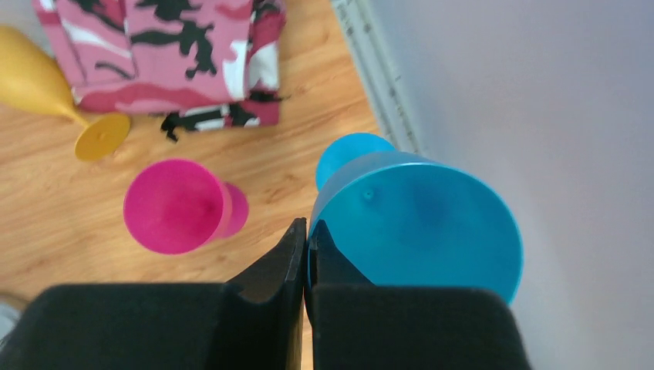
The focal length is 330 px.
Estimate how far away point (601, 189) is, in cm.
25.3
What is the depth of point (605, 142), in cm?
23.7
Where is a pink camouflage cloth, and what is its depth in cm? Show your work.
Position in the image: (155, 55)
Edge pixels: (59, 64), (278, 64)
Size in pixels = 278 - 59 = 219 px
True size: about 26.3 cm
Distance = focal length * true size / size in pixels = 330 * 26.3 / 219 = 39.6 cm
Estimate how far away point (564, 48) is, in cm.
24.1
